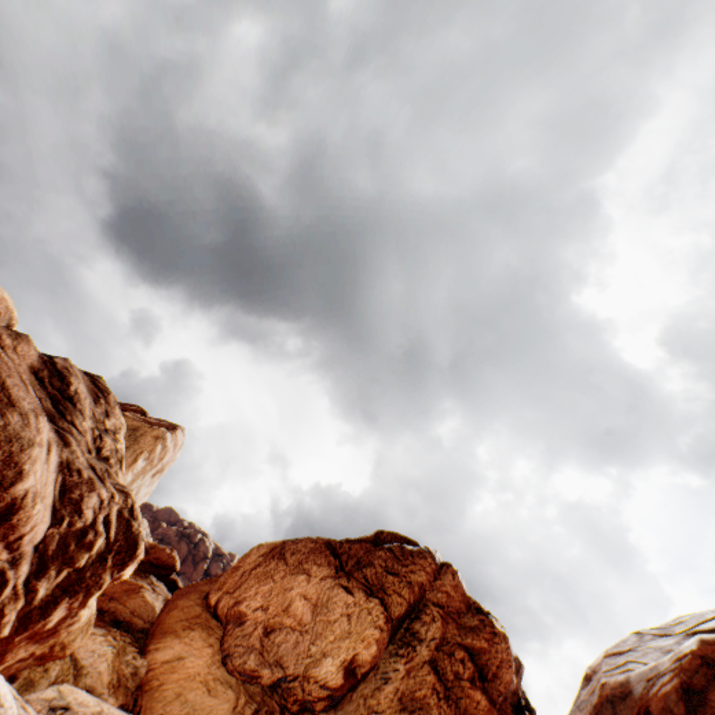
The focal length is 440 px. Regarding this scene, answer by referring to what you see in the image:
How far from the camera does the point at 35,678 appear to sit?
20.9 meters

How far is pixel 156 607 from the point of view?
35482 mm

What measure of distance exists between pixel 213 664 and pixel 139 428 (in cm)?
1745

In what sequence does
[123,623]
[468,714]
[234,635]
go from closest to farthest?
[468,714] → [234,635] → [123,623]

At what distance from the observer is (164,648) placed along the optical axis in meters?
29.7

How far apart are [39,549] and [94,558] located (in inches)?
90.0

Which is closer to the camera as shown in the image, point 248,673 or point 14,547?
point 14,547

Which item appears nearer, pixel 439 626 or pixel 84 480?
pixel 84 480

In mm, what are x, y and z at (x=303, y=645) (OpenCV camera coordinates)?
(-3486, 18411, 27571)

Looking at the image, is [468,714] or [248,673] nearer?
[468,714]

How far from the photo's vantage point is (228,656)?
28.7 meters

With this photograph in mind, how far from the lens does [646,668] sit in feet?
27.7

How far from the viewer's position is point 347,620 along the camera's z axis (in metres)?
27.2

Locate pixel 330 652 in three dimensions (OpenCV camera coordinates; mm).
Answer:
(-1647, 17881, 26164)

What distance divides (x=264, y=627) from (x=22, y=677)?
14.0 m

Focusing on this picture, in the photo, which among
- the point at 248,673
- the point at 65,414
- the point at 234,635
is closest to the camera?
the point at 65,414

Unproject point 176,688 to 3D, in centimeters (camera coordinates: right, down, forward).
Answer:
(-1164, 2131, 2767)

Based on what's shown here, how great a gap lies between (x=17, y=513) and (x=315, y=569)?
22605 millimetres

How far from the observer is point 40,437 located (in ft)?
47.2

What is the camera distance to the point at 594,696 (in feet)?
31.9

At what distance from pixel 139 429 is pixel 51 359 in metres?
16.5

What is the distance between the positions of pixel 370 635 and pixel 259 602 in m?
8.87

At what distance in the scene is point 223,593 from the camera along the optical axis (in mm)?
32024
